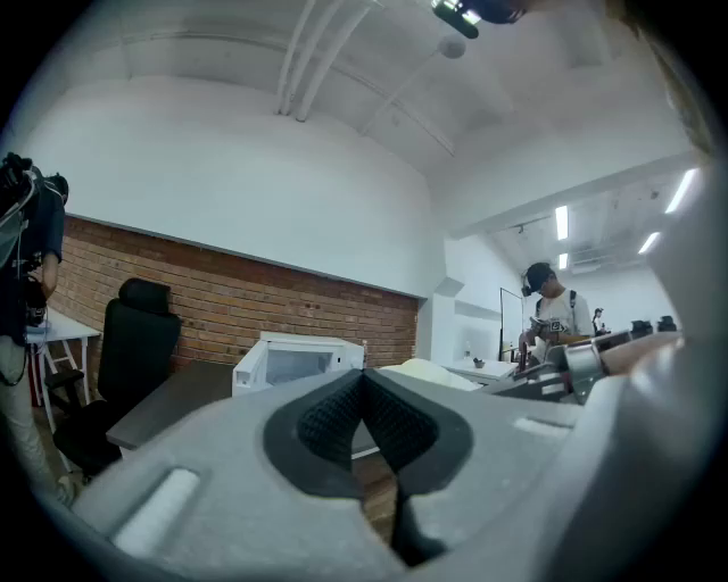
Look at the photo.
Input: Tell me the distance from the viewpoint to the microwave near [299, 362]. Give it in centimeters.
Output: The estimated depth of the microwave near [299, 362] from the camera is 89 cm.
Input: What distance is there between the surface at [360, 323] and the microwave near [299, 362]? Give it in centimeters.
Output: The distance separating the surface at [360, 323] and the microwave near [299, 362] is roughly 63 cm.
Input: What's the range from the camera to the surface at [356, 174]? Give it in centimeters.
Output: The distance between the lens and the surface at [356, 174] is 143 cm.
